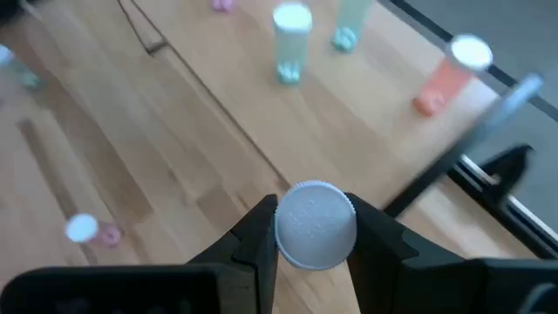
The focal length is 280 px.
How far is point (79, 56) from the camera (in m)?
0.442
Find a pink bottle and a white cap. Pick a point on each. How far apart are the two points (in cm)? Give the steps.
Pink bottle: pixel (467, 60), depth ~ 18.1 cm
White cap: pixel (315, 213), depth ~ 8.6 cm
Gap across the image ~ 13.5 cm
Depth gap = 18.1 - 8.6 = 9.5 cm
Distance = sqrt(gap across the image**2 + depth gap**2) = sqrt(13.5**2 + 9.5**2) = 16.5 cm
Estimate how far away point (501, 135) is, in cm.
137.6
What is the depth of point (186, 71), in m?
0.436
